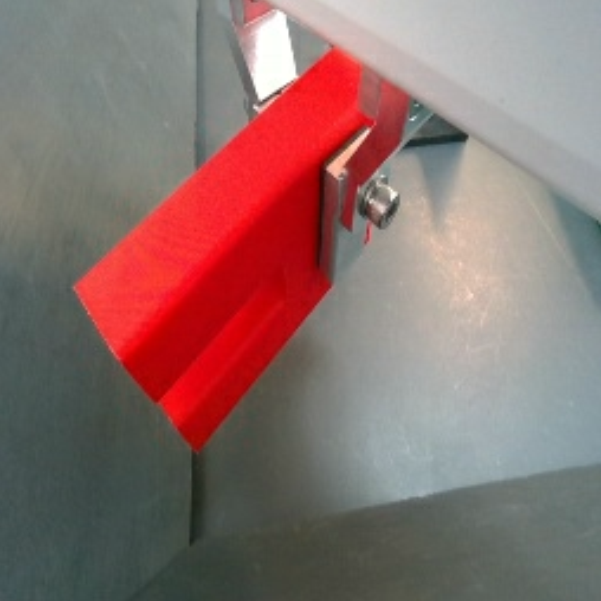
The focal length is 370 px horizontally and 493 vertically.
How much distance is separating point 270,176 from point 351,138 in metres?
0.031

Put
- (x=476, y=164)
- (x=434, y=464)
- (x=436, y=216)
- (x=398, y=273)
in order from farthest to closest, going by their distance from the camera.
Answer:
1. (x=476, y=164)
2. (x=436, y=216)
3. (x=398, y=273)
4. (x=434, y=464)

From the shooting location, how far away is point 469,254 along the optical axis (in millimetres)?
253

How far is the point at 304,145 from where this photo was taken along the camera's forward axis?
0.379 ft

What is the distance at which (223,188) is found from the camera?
0.350ft

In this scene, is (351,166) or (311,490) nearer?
(351,166)

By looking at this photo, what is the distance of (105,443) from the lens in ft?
0.481

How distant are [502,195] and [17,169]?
307 millimetres

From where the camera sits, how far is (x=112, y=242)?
189mm

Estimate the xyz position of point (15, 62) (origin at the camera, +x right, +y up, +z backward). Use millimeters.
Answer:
(-149, 93, -189)

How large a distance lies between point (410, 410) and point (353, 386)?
0.031m

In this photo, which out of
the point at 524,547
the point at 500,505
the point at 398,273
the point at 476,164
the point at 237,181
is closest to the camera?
the point at 237,181

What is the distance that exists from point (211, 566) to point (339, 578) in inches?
1.99

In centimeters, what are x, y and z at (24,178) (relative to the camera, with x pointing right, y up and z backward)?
(-12.7, 4.2, -16.6)

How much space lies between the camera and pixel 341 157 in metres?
0.119

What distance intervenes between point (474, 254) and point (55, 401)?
24.7cm

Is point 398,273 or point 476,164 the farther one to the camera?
point 476,164

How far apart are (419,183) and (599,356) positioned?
14.2cm

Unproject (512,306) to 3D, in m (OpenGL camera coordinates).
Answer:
(0.133, -0.003, -0.233)

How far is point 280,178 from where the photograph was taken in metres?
0.109

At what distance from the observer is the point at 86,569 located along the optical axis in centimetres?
12.5

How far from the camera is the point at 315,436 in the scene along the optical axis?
191 millimetres

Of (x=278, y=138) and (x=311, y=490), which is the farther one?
(x=311, y=490)
